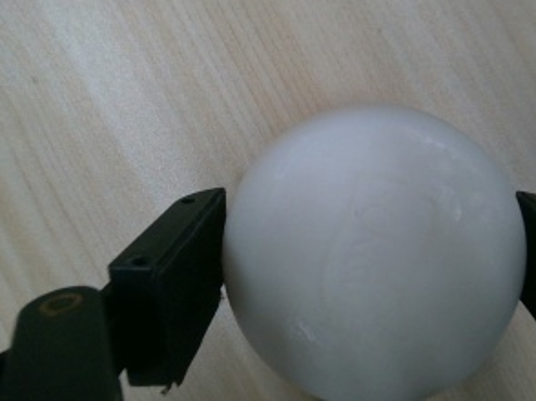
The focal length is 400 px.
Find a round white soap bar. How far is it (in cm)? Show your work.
Location: (374, 254)
Edges: (225, 253), (524, 253)
Apparent size = 524 − 225 = 299 px
Actual size ≈ 5.8 cm
Depth = focal length × actual size / apparent size = 400 × 5.8 / 299 = 7.8 cm
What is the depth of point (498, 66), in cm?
11.2
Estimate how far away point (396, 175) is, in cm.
7.1
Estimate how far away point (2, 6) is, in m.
0.106
